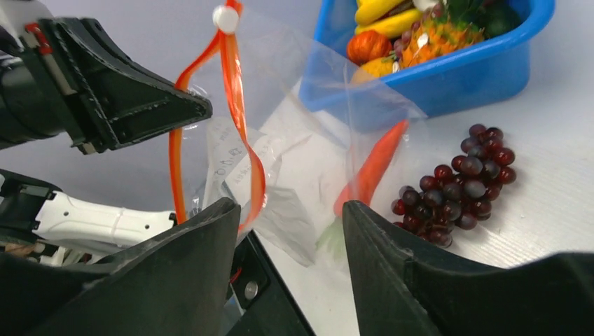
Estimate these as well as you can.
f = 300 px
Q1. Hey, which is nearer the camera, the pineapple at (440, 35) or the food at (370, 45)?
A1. The pineapple is closer.

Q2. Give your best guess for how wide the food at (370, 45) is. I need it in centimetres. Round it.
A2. Approximately 7 cm.

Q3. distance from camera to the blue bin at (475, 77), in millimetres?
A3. About 342 mm from the camera.

